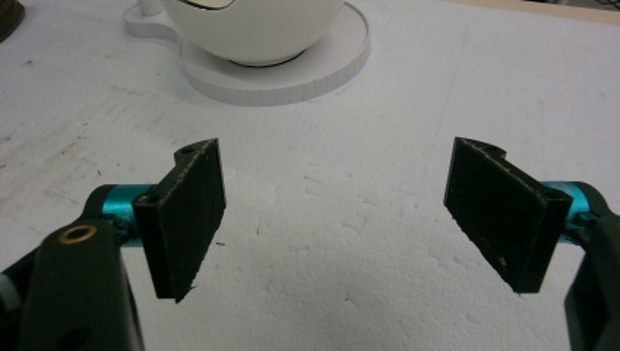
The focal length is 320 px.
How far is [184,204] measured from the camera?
3.29 inches

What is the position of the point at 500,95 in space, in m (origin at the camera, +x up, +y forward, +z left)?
(0.057, 0.226, -0.137)

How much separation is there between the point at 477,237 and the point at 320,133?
133 mm

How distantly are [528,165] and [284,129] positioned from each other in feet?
0.498

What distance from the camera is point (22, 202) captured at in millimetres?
192

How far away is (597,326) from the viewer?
6.1 centimetres

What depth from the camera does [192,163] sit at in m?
0.091

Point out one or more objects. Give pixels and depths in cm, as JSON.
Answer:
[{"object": "bowl", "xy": [252, 24], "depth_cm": 19.3}]

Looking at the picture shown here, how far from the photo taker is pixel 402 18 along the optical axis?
30.5cm

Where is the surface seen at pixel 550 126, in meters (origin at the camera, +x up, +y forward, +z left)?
(0.032, 0.205, -0.157)

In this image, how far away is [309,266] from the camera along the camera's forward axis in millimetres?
155

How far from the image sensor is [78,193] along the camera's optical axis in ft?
0.636

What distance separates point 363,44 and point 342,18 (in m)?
0.047

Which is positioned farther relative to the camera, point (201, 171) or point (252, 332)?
point (252, 332)

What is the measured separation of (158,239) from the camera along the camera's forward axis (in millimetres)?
73

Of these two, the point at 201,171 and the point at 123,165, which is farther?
the point at 123,165

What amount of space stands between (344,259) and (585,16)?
1.068 feet

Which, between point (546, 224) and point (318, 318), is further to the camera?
point (318, 318)
